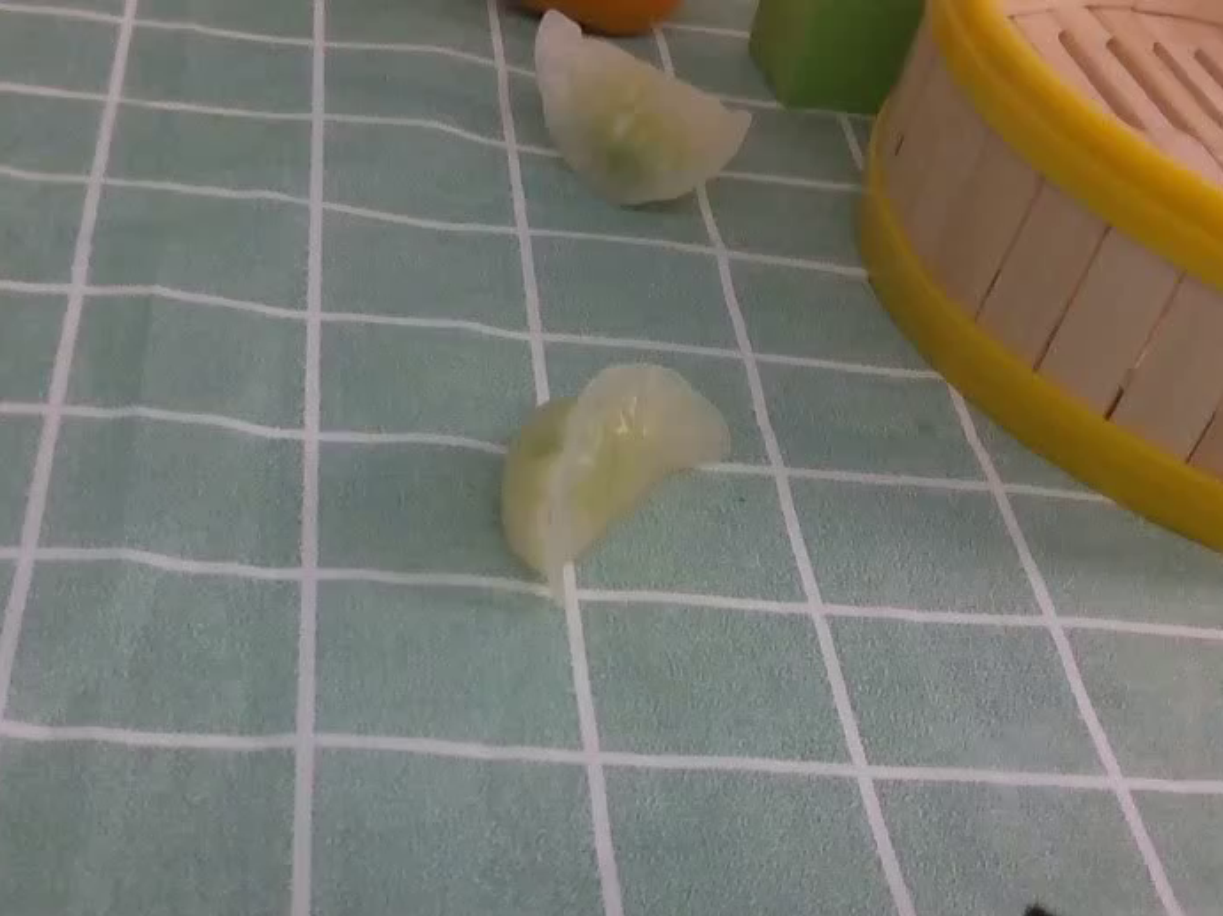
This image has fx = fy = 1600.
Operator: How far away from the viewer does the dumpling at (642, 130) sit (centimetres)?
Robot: 39.4
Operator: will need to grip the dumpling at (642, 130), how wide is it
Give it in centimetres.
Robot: 3.6
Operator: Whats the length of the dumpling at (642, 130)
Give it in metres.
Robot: 0.052
